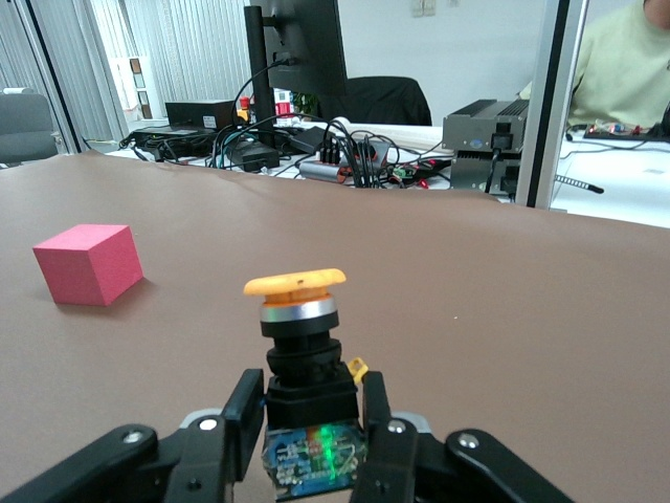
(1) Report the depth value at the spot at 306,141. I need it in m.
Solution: ~0.999 meters
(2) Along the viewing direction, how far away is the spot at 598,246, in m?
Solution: ~0.436 meters
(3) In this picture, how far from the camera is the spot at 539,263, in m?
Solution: ~0.411 meters
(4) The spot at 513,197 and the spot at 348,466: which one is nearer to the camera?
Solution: The spot at 348,466
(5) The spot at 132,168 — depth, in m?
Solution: ~0.919 meters
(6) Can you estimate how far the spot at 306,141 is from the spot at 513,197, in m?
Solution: ~0.562 meters
